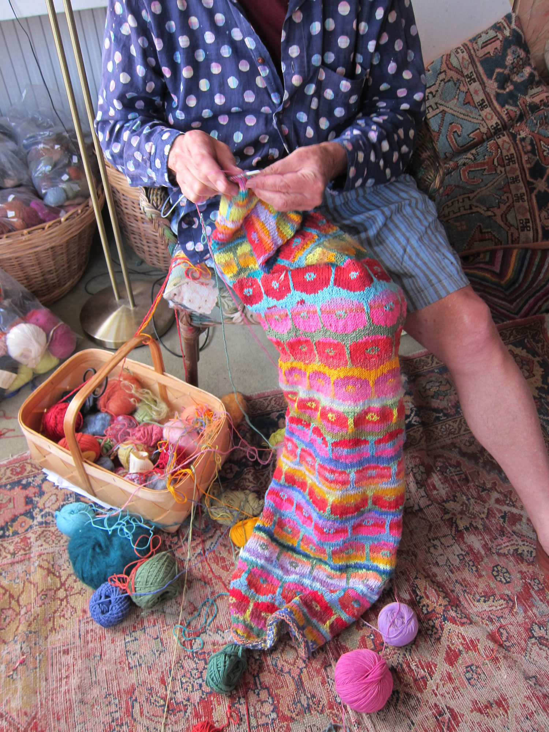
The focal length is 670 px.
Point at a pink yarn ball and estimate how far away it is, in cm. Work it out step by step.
Pixel: (363, 680)
Edges: (350, 651), (376, 710)
Span in pixels = √((376 - 350)² + (710 - 651)²) = 64 px
True span ≈ 9.3 cm
Distance = focal length · true span / span in pixels = 670 · 9.3 / 64 = 97.4 cm
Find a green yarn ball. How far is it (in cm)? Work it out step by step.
Pixel: (155, 581)
Edges: (139, 607), (170, 554)
Span in pixels = √((170 - 139)² + (607 - 554)²) = 61 px
True span ≈ 9.8 cm
Distance = focal length · true span / span in pixels = 670 · 9.8 / 61 = 107.6 cm
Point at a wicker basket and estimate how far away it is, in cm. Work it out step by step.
Pixel: (100, 476)
Edges: (41, 384), (205, 488)
Span in pixels = √((205 - 41)² + (488 - 384)²) = 194 px
True span ≈ 34.3 cm
Distance = focal length · true span / span in pixels = 670 · 34.3 / 194 = 118.5 cm
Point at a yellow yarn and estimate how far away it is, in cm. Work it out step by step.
Pixel: (233, 505)
Edges: (207, 508), (263, 503)
Span in pixels = √((263 - 207)² + (508 - 503)²) = 56 px
True span ≈ 10.1 cm
Distance = focal length · true span / span in pixels = 670 · 10.1 / 56 = 120.8 cm
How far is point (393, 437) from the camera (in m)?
1.003
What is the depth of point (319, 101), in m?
1.051
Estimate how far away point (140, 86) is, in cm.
100.1
